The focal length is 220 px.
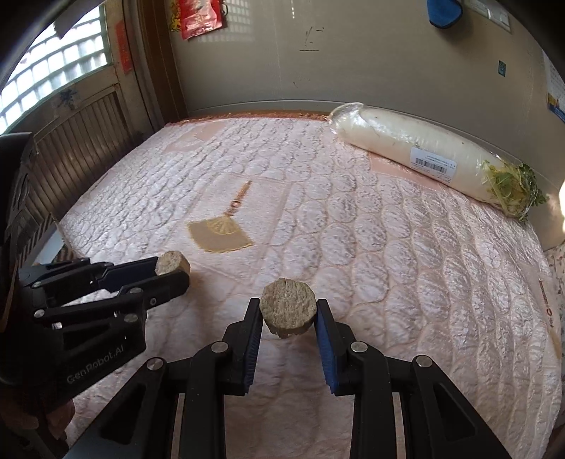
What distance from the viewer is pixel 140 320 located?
3.36 inches

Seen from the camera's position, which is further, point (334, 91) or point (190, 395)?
point (334, 91)

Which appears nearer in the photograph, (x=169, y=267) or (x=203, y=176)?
(x=169, y=267)

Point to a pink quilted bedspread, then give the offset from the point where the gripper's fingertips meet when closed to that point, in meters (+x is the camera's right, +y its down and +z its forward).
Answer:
[353,247], offset (0.057, -0.039, 0.045)

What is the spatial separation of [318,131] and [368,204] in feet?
0.653

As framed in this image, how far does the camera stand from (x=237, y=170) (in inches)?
10.48

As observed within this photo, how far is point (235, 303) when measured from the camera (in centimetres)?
15.2

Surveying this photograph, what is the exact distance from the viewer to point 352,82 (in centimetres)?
43.7

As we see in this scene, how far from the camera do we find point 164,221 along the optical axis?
0.718 ft

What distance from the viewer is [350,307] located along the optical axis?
0.143 metres

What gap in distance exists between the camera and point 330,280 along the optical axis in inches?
6.23

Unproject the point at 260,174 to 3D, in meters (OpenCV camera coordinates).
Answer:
(-0.029, -0.095, 0.256)

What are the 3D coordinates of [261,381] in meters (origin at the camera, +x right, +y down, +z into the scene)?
(-0.014, 0.081, 0.117)

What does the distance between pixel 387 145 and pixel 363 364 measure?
0.261m

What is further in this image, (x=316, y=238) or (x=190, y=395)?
(x=316, y=238)

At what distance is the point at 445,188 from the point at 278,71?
21.77 inches

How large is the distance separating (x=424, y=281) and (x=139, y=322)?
191mm

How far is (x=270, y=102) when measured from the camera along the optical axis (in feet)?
1.822
